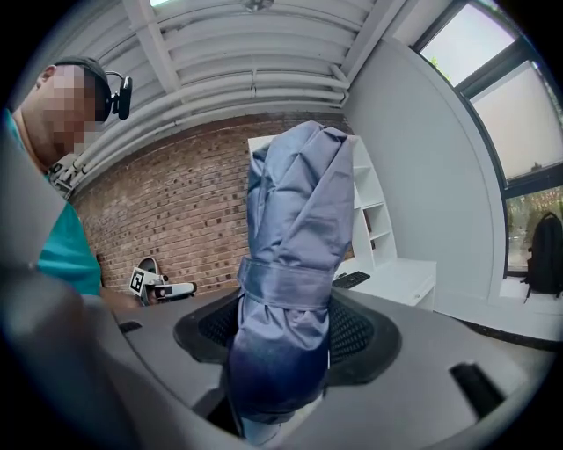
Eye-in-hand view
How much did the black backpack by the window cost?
The photo can't show what the backpack cost, so I can't tell.
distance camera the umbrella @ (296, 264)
approx. 8.2 cm
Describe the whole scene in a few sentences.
A folded blue-grey umbrella with a strap around it is held upright close to the camera, in a room with a brick wall and a white ceiling with exposed pipes. A person in a teal top wearing a headset is on the left, and white shelving stands behind the umbrella. On the right are large dark-framed windows, with a black backpack near them.
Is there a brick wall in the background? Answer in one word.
Yes
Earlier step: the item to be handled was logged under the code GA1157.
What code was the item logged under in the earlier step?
The item was logged under the code GA1157.
